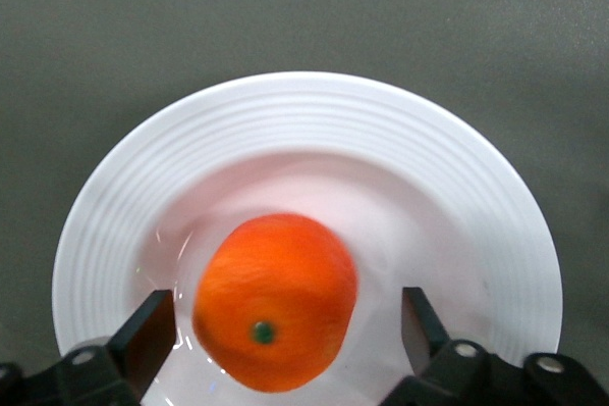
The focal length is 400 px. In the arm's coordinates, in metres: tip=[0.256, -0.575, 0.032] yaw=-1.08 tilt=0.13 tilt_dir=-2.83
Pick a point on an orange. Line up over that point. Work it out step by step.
Orange: at (276, 293)
Where the gripper would land: (289, 314)
Error right in the image ≈ -0.002 m
Error up in the image ≈ 0.025 m
Image right, in the arm's axes = (cos(yaw), sin(yaw)) = (cos(-1.08), sin(-1.08)) = (0.471, -0.882)
Image up, in the arm's axes = (-sin(yaw), cos(yaw)) = (0.882, 0.471)
Move = error right × image right + error up × image up = -0.002 × (0.471, -0.882) + 0.025 × (0.882, 0.471) = (0.021, 0.014) m
Goal = tip + move = (0.256, -0.575) + (0.021, 0.014) = (0.277, -0.561) m
Length of the move = √(0.021² + 0.014²) = 0.025 m
Lined up already (within 0.02 m)? 0.025 ≥ 0.02, so no
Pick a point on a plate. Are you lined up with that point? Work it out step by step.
Plate: at (430, 209)
Where the gripper would land: (289, 314)
Error right in the image ≈ 0.059 m
Error up in the image ≈ 0.041 m
Image right, in the arm's axes = (cos(yaw), sin(yaw)) = (cos(-1.08), sin(-1.08)) = (0.471, -0.882)
Image up, in the arm's axes = (-sin(yaw), cos(yaw)) = (0.882, 0.471)
Move = error right × image right + error up × image up = 0.059 × (0.471, -0.882) + 0.041 × (0.882, 0.471) = (0.064, -0.033) m
Goal = tip + move = (0.256, -0.575) + (0.064, -0.033) = (0.320, -0.608) m
Length of the move = √(0.064² + (-0.033)²) = 0.072 m
Lined up (within 0.02 m)? 0.072 ≥ 0.02, so no
